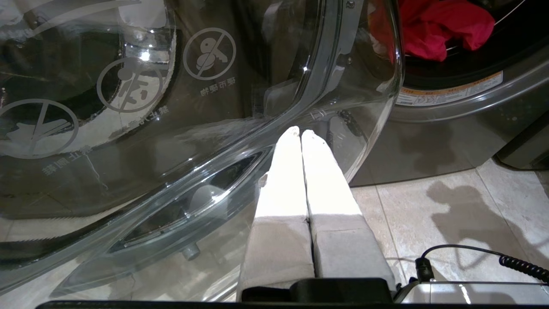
* **the red laundry at x=432, y=29 distance to camera:** 57 centimeters
* **the point at x=407, y=18 distance to camera:** 58 centimeters
* **the point at x=411, y=187 distance to camera:** 81 centimeters
* **the point at x=414, y=185 distance to camera:** 82 centimeters
* **the point at x=424, y=86 distance to camera:** 55 centimeters
* **the point at x=407, y=189 distance to camera:** 81 centimeters
* **range the point at x=473, y=265 to the red laundry at x=432, y=29:** 57 centimeters
* **measured depth of the point at x=449, y=219:** 76 centimeters
